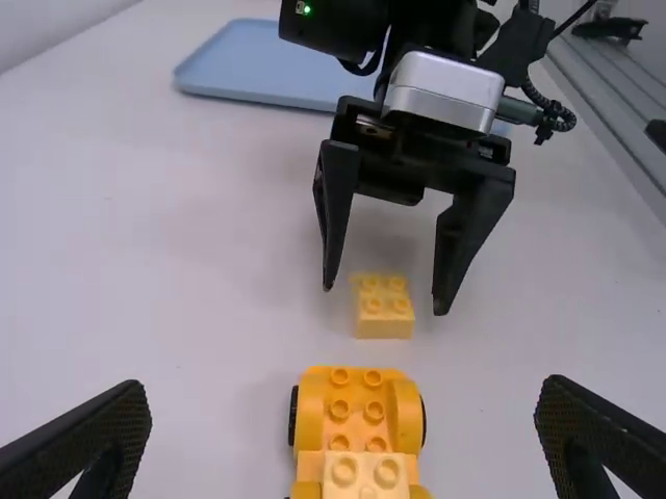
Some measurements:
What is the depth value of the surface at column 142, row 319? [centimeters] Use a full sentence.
Measured from the camera, the surface at column 142, row 319 is 23.2 cm away.
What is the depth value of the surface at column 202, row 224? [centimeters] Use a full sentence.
Measured from the camera, the surface at column 202, row 224 is 29.5 cm away.
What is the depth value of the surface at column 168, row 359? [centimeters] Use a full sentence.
Measured from the camera, the surface at column 168, row 359 is 21.7 cm away.
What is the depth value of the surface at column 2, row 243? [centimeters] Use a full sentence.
Measured from the camera, the surface at column 2, row 243 is 26.1 cm away.
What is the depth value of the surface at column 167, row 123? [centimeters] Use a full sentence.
Measured from the camera, the surface at column 167, row 123 is 39.3 cm away.
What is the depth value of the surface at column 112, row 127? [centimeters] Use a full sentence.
Measured from the camera, the surface at column 112, row 127 is 37.7 cm away.
